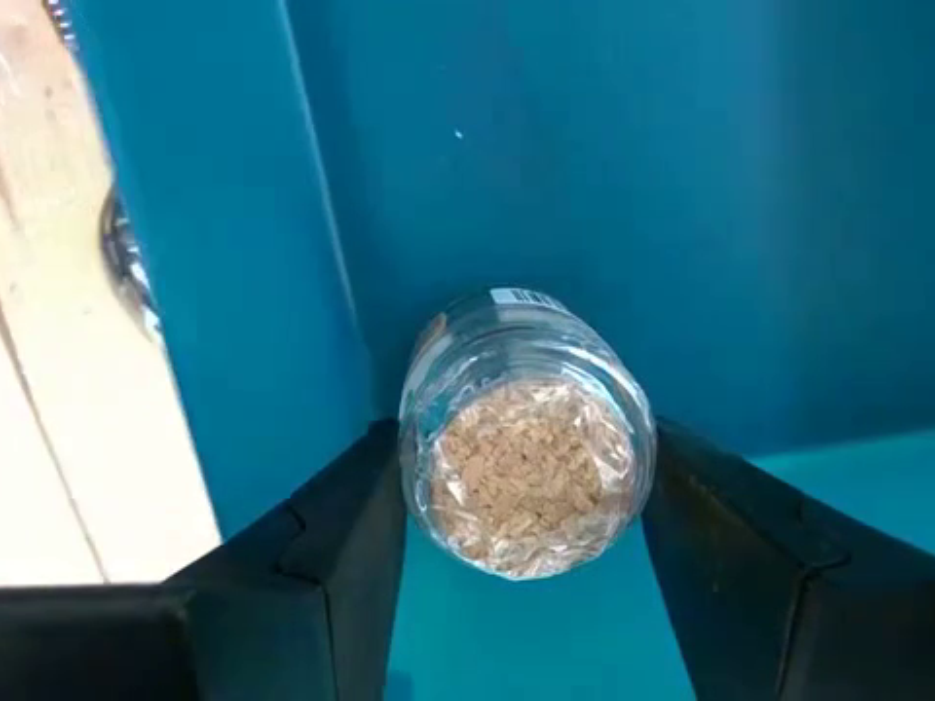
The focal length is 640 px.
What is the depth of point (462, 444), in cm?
8.6
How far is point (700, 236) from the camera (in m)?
0.142
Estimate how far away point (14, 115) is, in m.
0.140
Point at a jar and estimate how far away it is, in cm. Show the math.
Position in the image: (526, 419)
Endpoints: (424, 529), (606, 347)
Size in the image = √((606 - 424)² + (529 - 347)²) = 257 px
Actual size ≈ 3.7 cm
Depth = focal length × actual size / size in the image = 640 × 3.7 / 257 = 9.2 cm
